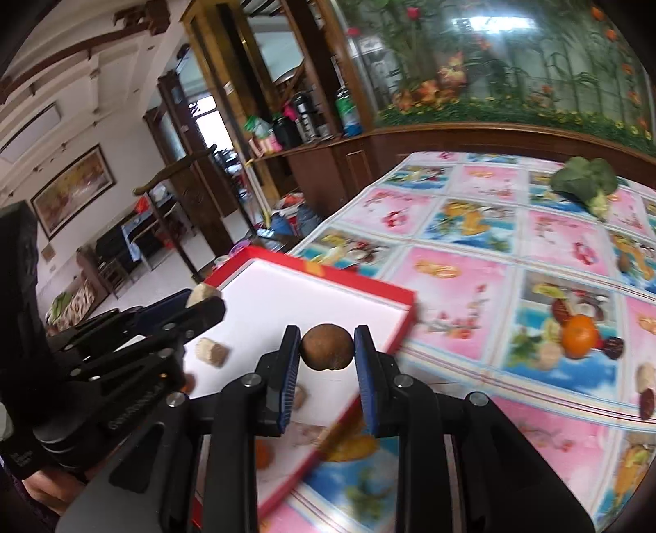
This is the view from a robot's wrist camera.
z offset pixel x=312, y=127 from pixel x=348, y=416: 1.40 m
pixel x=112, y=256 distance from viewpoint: 2.86 m
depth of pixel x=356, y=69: 1.05 m
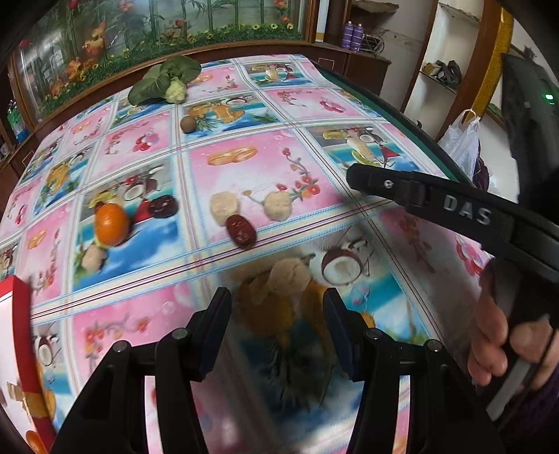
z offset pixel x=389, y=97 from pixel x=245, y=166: 0.96 m
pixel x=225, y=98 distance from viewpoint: 0.29 m
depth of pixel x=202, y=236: 0.16 m
